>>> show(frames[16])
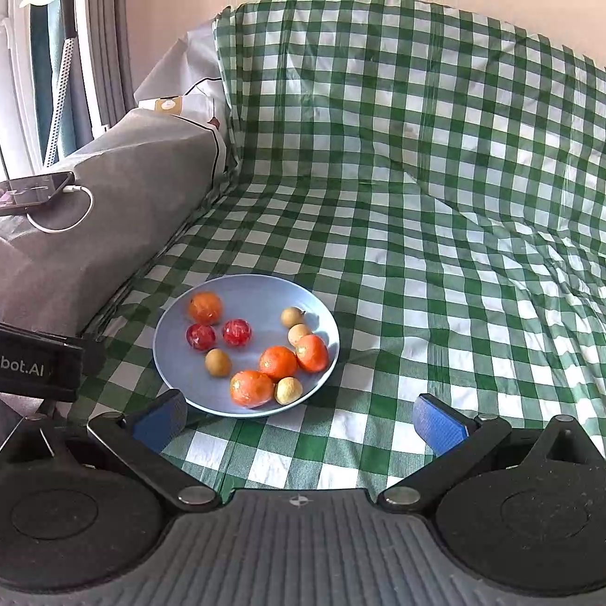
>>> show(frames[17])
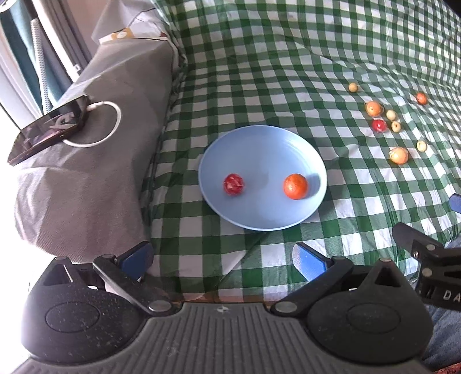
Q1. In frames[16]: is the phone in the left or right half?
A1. left

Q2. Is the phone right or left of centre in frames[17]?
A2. left

